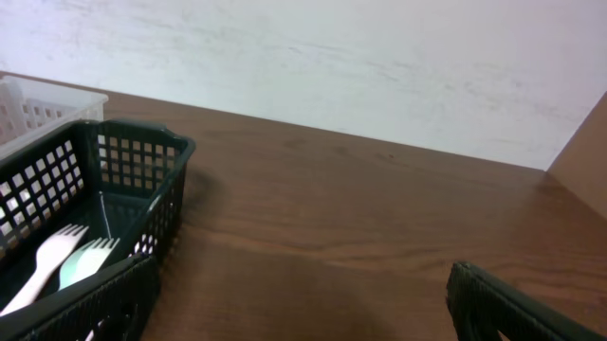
Input: The white fork at (x=58, y=246) vs the black basket at (x=96, y=176), closer to tool tip?
Output: The white fork.
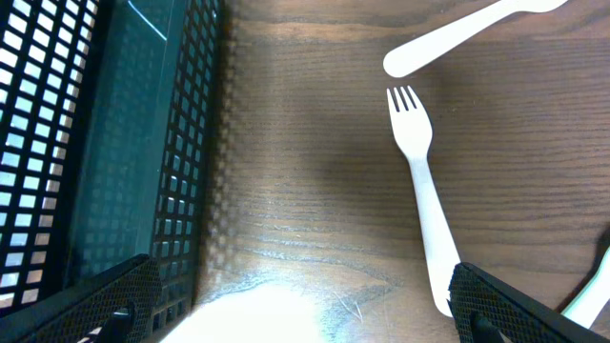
Input: The white fork at (x=412, y=127) vs the white spoon at (x=424, y=49), closer to tool tip?
Output: The white fork.
